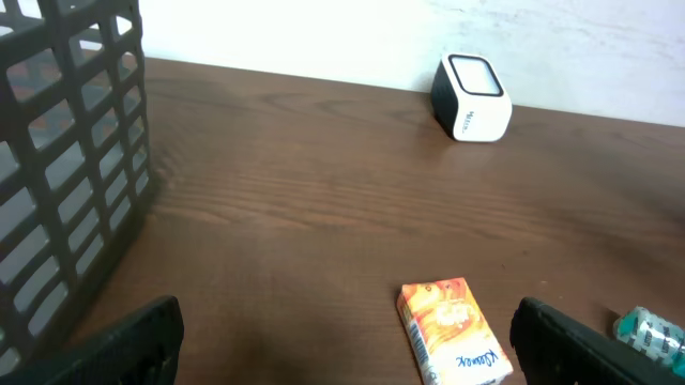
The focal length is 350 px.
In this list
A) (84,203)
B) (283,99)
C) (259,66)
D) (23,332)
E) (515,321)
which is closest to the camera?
(515,321)

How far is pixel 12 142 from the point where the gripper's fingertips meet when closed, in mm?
141

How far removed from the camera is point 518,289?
313 mm

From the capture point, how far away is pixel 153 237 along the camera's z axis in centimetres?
28.6

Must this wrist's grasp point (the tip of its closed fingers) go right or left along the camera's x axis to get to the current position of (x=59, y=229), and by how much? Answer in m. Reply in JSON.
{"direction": "left", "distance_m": 0.141}

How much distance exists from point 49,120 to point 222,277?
0.513ft

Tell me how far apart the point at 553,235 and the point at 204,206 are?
0.37 m

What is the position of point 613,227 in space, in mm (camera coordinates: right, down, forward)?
(320, 41, 410)

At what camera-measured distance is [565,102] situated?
0.67 m

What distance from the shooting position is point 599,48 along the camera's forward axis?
0.61 m

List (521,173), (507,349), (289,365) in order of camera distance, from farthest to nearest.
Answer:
(521,173), (507,349), (289,365)

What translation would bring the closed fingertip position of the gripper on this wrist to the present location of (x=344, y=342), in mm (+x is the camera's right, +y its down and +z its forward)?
(0, 74, 153)

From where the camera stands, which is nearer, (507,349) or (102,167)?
(102,167)

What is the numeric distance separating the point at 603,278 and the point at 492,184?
5.94 inches

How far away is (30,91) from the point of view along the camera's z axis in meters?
0.14

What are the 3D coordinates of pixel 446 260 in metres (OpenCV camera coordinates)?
(0.095, 0.063, 0.325)

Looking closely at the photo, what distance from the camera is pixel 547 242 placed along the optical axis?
36.9 centimetres

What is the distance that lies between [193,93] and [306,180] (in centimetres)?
23.1

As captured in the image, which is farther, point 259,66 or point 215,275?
point 259,66

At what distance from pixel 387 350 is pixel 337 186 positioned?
7.14 inches

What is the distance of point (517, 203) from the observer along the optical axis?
1.356 ft

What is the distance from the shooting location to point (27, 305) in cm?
16.3

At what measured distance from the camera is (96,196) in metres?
0.20

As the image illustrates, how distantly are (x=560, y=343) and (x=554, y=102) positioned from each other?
2.384 feet

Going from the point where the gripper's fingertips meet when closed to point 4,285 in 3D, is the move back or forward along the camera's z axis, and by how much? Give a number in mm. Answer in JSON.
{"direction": "forward", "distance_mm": 50}

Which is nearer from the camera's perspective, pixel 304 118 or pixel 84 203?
pixel 84 203

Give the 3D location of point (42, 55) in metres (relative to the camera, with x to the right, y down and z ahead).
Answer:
(-0.130, -0.059, 0.148)
